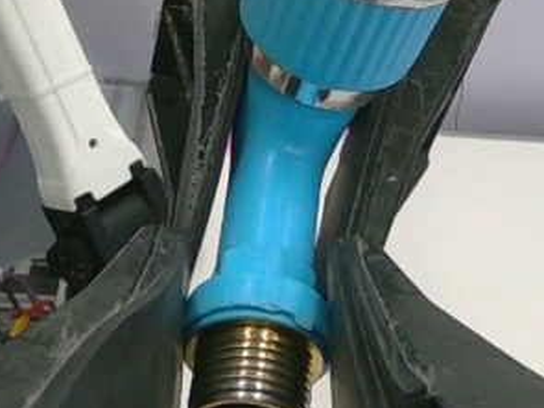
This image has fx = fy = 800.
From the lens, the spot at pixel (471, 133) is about 905 mm away.
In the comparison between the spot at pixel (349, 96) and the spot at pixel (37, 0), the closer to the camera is the spot at pixel (349, 96).
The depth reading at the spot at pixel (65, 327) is 96 mm.
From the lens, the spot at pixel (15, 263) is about 696 mm away.
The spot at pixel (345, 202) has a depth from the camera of 163 mm.
